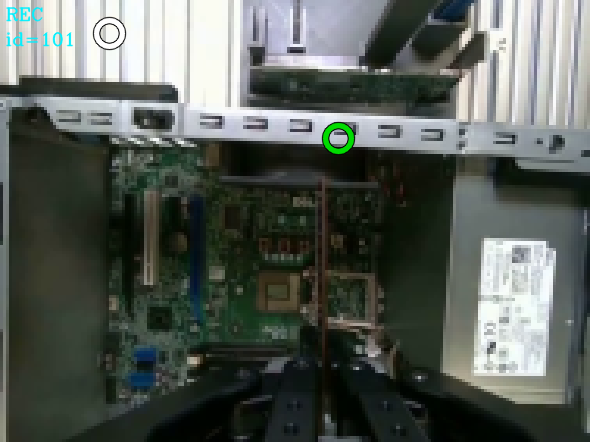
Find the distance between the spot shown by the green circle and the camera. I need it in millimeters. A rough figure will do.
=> 180 mm
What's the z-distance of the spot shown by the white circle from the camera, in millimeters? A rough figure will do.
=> 335 mm
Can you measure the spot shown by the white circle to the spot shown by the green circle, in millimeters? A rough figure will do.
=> 283 mm
